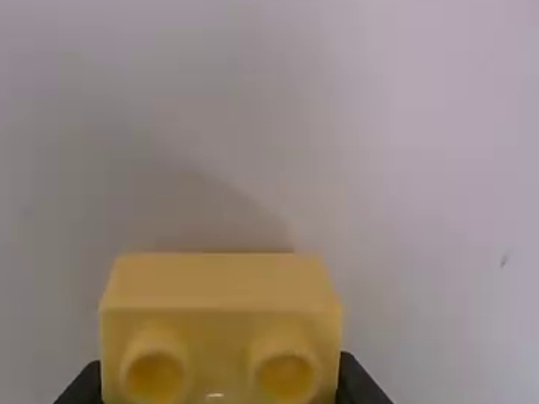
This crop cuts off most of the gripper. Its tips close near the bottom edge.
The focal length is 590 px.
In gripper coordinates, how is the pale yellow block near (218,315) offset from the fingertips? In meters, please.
Left 0.000m / up 0.022m / back 0.008m
